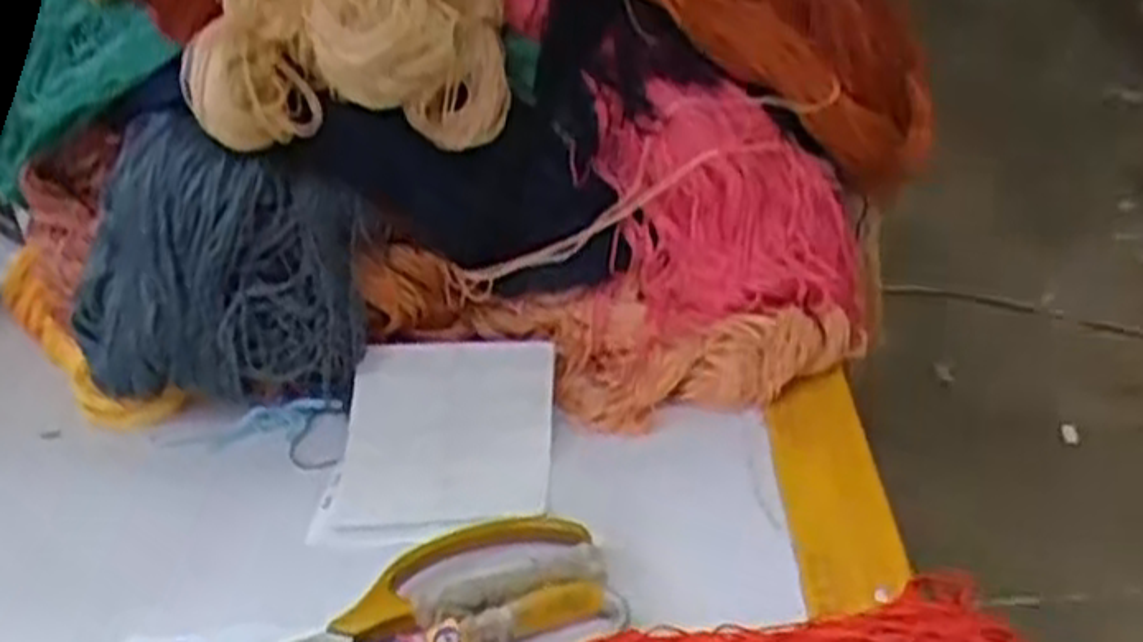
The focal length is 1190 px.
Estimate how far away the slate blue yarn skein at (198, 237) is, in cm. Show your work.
Opposite edges: (70, 321), (363, 321)
Actual size: about 15.1 cm
Size in pixels = 363 - 70 = 293 px
Depth = focal length * actual size / size in pixels = 1190 * 15.1 / 293 = 61.3 cm
